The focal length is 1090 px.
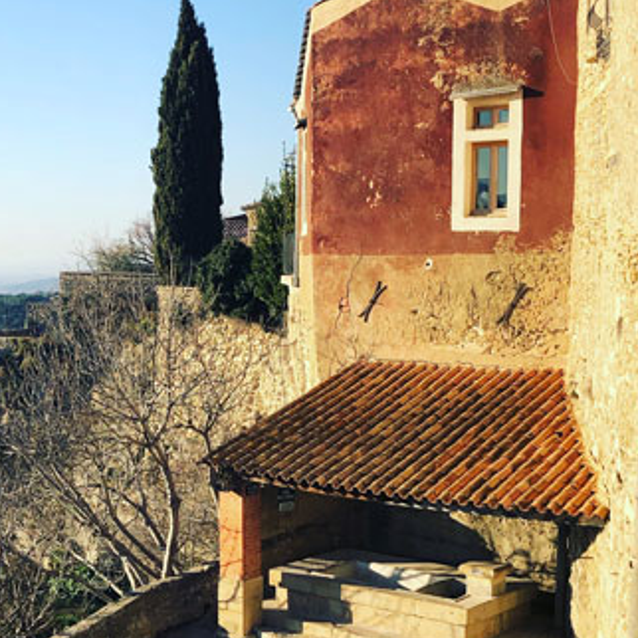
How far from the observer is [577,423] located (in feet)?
36.8

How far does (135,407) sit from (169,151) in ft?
48.8

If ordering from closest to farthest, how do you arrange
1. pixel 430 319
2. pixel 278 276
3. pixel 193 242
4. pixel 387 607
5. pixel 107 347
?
pixel 387 607
pixel 430 319
pixel 107 347
pixel 278 276
pixel 193 242

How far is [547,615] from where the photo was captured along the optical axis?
38.6ft

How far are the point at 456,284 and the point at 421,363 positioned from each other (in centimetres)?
106

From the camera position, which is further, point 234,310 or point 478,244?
point 234,310

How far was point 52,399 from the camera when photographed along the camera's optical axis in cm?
1951

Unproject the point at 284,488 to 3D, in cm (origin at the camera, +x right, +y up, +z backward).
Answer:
(-38, -187, -1192)

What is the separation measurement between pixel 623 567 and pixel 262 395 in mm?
15491

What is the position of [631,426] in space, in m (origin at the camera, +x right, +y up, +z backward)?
(2.25, -0.79, -8.07)

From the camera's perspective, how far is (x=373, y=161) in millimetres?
13587

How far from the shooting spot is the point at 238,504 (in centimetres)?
1200

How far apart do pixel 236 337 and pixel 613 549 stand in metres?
16.7

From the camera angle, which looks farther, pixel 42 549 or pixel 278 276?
pixel 278 276

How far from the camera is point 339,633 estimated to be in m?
11.2

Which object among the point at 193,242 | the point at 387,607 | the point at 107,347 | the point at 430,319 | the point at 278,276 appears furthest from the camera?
the point at 193,242

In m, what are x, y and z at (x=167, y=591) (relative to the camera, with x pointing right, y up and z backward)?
(-2.03, -3.66, -14.29)

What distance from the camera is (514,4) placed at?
41.4ft

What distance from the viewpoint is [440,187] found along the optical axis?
1322 cm

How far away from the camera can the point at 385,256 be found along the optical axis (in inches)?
535

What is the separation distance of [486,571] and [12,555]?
29.9 ft

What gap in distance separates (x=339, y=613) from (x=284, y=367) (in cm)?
1065

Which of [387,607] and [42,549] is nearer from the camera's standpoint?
[387,607]
